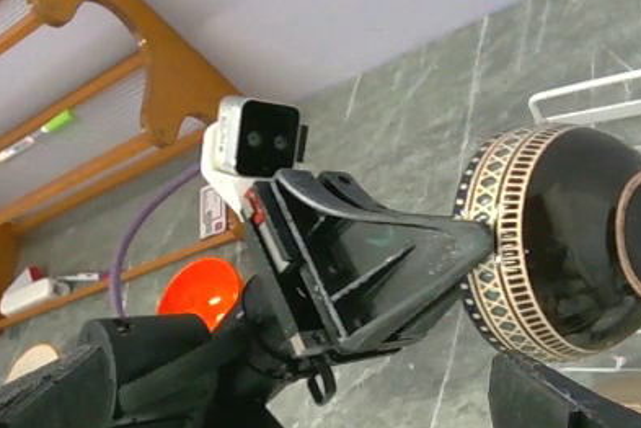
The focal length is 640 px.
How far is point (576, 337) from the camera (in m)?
0.263
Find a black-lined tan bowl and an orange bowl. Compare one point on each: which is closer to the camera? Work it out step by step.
Black-lined tan bowl: at (589, 226), depth ≈ 25.3 cm
Orange bowl: at (204, 288), depth ≈ 67.3 cm
Compare the depths: 25.3 < 67.3
Closer: black-lined tan bowl
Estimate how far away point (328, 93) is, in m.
0.742
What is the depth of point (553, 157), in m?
0.263
